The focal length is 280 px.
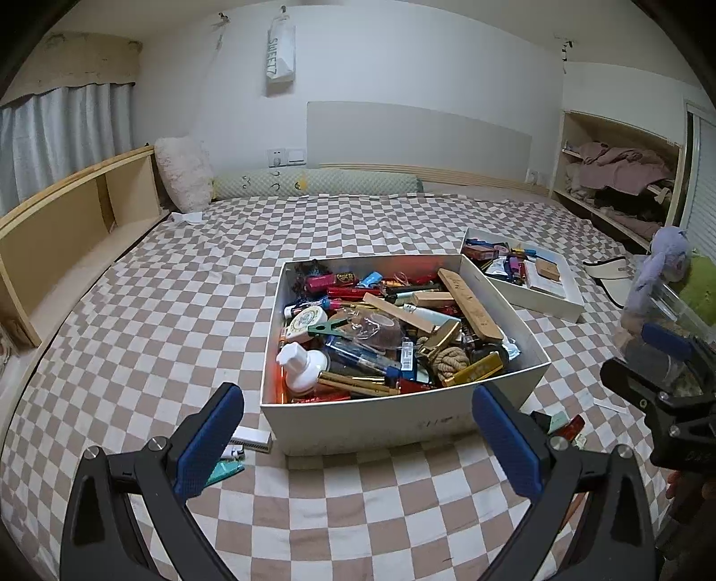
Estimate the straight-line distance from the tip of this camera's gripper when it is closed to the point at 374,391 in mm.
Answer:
123

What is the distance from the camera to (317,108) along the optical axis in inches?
39.00

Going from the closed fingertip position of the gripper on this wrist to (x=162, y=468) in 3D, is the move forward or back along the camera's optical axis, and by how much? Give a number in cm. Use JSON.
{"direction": "back", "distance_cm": 7.9}

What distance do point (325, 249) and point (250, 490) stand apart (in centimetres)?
56.3

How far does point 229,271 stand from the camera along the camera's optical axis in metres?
0.588

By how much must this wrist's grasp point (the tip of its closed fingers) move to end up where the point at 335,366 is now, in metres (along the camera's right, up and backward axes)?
(-0.021, -0.029, -0.142)

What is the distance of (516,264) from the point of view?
615 millimetres

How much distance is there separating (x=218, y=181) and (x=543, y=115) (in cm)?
181.5

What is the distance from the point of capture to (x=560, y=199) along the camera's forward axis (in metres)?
1.387

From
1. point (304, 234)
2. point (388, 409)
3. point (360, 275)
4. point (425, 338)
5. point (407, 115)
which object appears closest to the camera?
point (388, 409)

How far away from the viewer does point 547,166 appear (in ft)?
4.100

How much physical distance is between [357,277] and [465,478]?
0.325 meters

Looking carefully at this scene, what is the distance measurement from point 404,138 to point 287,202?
625 mm

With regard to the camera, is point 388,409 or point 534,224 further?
point 534,224

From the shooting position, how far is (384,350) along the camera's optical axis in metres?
0.290

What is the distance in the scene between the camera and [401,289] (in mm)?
370

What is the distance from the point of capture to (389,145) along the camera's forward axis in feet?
3.692

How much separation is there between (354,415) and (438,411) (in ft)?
0.274

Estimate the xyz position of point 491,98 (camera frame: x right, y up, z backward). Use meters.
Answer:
(0.701, 1.061, -1.008)

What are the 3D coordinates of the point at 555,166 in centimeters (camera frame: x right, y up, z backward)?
(126.5, 87.0, -125.0)

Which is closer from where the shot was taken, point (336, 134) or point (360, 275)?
point (360, 275)

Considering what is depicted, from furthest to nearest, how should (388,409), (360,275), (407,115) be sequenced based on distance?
(407,115), (360,275), (388,409)

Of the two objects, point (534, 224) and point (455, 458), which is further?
point (534, 224)

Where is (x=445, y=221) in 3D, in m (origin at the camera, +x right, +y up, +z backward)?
(0.304, 0.278, -0.879)

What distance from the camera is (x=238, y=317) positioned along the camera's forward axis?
1.543 feet

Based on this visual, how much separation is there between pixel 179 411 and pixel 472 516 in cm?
37.8

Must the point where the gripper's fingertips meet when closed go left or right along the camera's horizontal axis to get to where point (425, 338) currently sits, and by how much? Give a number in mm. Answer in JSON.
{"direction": "right", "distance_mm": 80}
